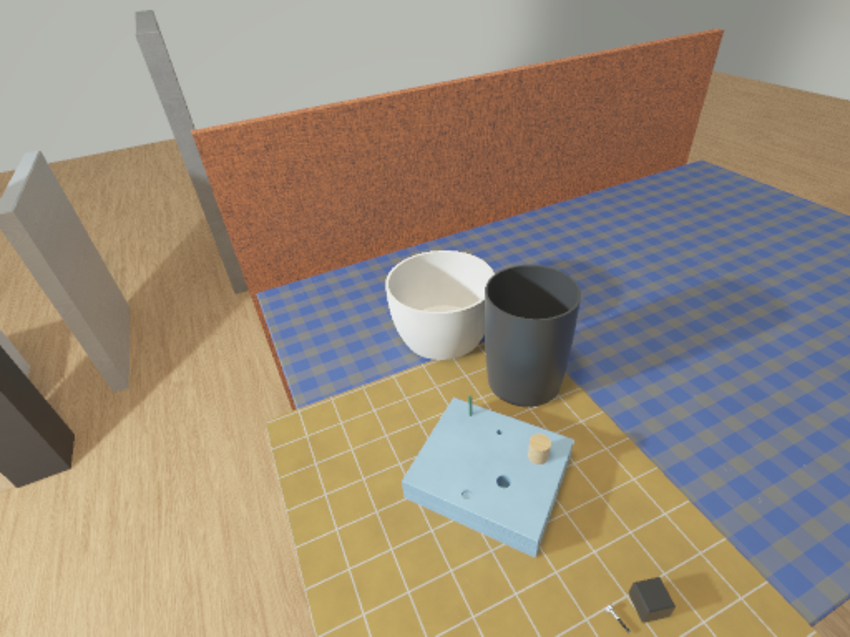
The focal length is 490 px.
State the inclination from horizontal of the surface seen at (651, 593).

1 degree

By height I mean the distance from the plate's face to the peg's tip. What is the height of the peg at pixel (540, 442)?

2cm

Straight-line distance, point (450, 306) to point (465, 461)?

29cm

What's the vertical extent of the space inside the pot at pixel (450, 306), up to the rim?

8cm

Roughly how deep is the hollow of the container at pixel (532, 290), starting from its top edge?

13cm

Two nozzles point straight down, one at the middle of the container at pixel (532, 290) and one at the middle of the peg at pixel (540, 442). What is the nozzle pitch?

13cm

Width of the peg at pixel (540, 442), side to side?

2cm

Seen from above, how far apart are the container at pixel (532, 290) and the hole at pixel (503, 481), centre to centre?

17cm

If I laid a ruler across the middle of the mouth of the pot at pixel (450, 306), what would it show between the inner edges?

13cm

